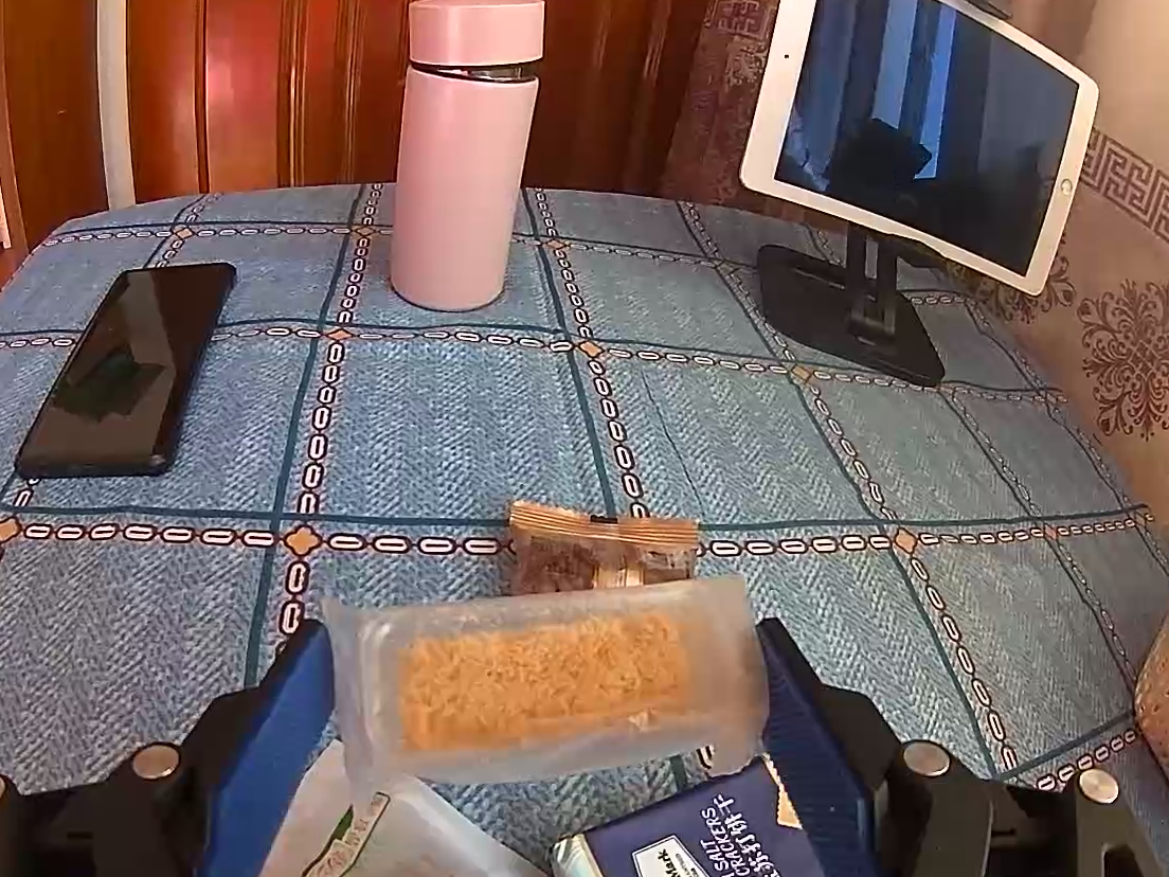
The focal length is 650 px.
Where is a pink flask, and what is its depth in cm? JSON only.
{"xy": [469, 147], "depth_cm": 27.8}
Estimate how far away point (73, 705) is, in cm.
15.1
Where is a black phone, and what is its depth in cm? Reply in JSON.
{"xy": [130, 370], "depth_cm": 25.5}
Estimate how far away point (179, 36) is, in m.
0.667
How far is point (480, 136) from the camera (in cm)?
27.4
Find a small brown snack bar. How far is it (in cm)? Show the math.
Position in the image: (596, 555)
Endpoints: (509, 547), (699, 547)
Size in pixels = 699 - 509 = 190 px
True size ≈ 6.5 cm
Depth = focal length * true size / size in pixels = 650 * 6.5 / 190 = 22.2 cm
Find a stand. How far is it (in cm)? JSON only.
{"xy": [855, 311], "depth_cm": 37.4}
